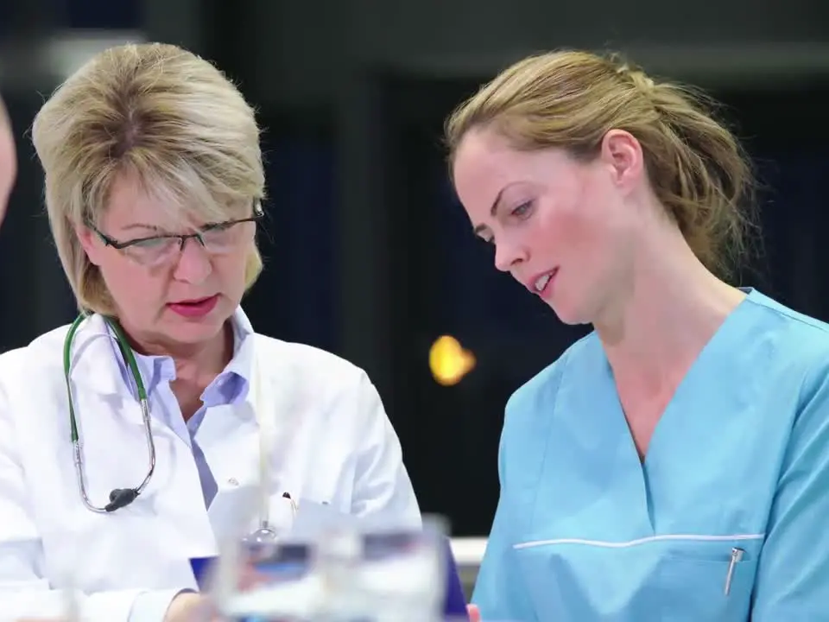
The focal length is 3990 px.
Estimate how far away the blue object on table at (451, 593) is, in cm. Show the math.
Edges: (189, 561), (466, 594)
Real size ≈ 21.2 cm
Size in the image = √((466 − 189)² + (594 − 561)²) = 279 px
Distance = focal length × real size / size in the image = 3990 × 21.2 / 279 = 303.2 cm
